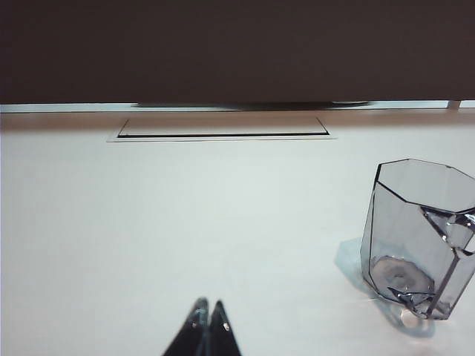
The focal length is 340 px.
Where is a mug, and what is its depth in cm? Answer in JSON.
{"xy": [419, 239], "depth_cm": 23.4}
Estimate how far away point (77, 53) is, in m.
0.63
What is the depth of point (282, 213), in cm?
39.7
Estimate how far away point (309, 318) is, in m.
0.27
